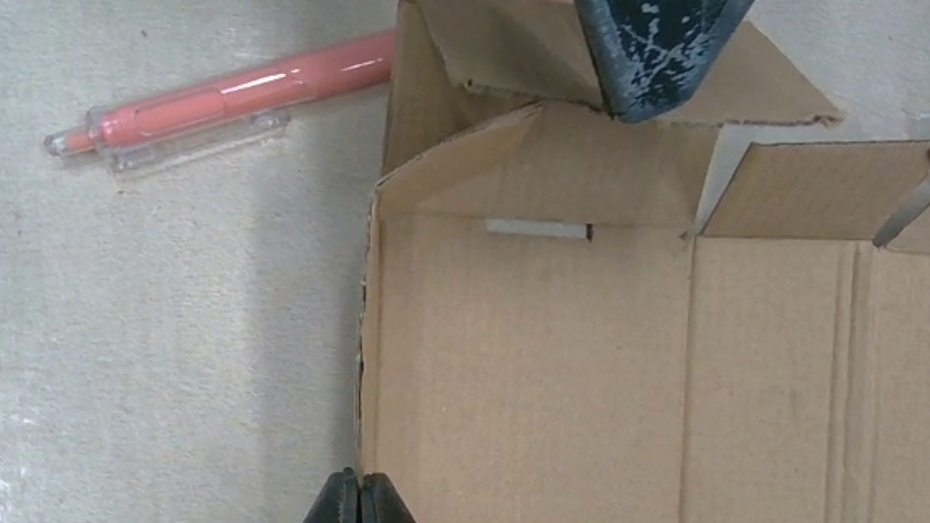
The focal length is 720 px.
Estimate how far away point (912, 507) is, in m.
0.204
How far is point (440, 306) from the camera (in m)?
0.188
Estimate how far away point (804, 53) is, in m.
0.208
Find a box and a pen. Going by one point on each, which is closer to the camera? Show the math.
Box: at (743, 397), depth ≈ 19.8 cm
Pen: at (224, 111), depth ≈ 17.5 cm
Depths: 17.5 < 19.8
Closer: pen
